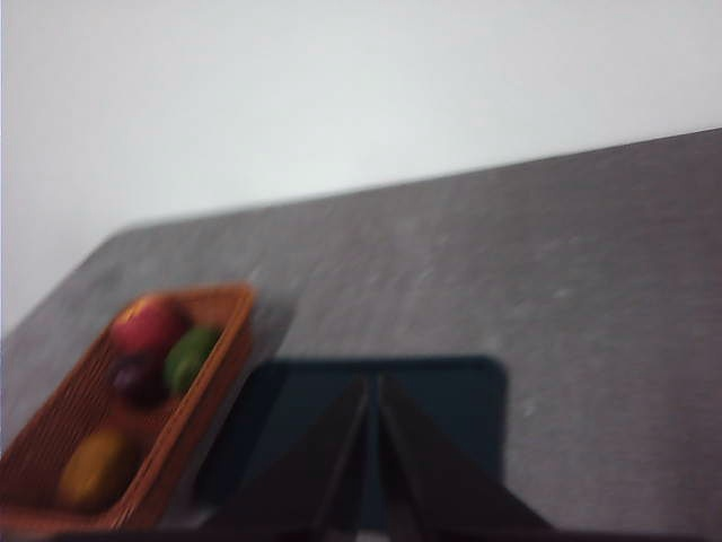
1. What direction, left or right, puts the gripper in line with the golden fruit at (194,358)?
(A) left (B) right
A
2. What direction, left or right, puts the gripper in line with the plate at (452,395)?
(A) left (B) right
B
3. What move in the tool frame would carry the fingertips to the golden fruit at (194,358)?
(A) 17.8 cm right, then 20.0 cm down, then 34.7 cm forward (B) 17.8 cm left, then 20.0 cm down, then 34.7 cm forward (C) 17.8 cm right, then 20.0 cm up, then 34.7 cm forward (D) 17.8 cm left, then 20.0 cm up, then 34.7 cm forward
B
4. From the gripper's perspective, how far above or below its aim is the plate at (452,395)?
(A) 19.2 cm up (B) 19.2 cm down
B
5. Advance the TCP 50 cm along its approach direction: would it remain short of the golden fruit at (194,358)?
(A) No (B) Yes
A
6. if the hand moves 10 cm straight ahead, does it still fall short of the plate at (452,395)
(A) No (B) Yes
B
